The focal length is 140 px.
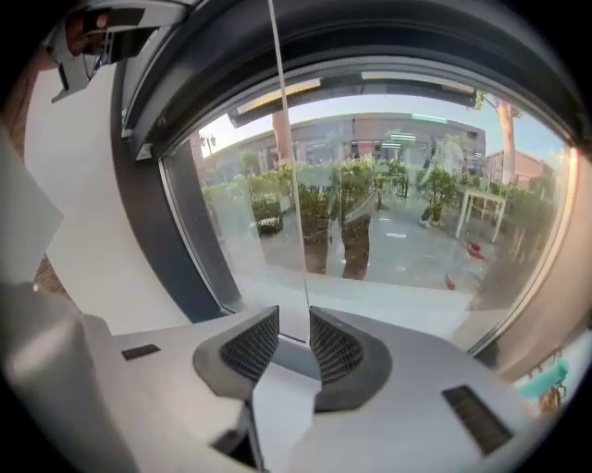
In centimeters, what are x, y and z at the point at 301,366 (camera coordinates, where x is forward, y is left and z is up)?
(31.8, -1.7, -37.0)

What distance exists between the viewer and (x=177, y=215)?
32.4 cm

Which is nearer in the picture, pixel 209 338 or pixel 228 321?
pixel 209 338

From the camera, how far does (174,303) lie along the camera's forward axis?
1.125ft

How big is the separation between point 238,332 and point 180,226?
413mm

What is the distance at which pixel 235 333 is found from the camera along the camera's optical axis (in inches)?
2.49

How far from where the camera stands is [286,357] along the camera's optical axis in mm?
338

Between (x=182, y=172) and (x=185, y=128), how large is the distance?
0.166 metres

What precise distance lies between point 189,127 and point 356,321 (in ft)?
1.117

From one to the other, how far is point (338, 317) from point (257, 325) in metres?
0.053

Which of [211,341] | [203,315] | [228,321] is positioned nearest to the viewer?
[211,341]

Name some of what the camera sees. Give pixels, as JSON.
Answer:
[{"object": "thin pale pull cord", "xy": [294, 184]}]

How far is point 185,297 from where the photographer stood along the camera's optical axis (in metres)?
0.363

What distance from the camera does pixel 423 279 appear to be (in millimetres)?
493

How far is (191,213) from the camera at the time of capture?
352 millimetres

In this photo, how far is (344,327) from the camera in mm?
69

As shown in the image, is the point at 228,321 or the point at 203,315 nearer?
the point at 228,321

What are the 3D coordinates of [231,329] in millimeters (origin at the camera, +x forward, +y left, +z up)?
(68, 36, -52)
